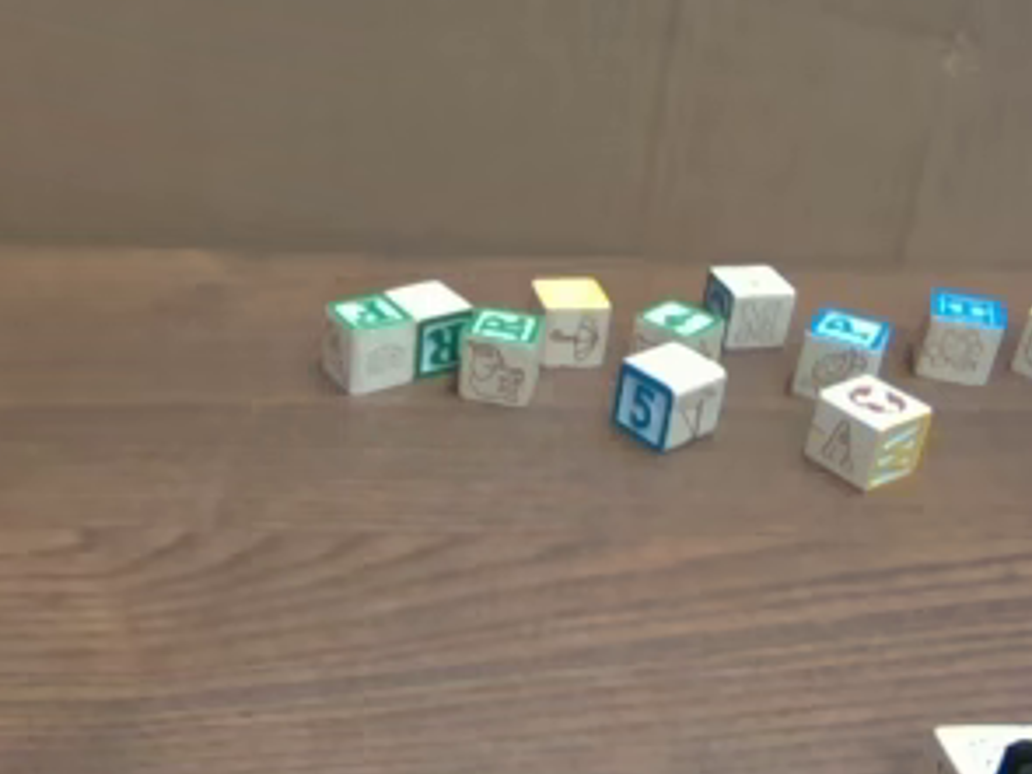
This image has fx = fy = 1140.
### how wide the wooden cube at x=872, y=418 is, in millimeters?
43 mm.

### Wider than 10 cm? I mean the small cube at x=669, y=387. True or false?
False.

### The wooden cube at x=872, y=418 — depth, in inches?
16.9 in.

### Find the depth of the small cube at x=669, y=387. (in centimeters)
44.6 cm.

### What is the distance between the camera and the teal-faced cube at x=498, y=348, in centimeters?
47.6 cm.

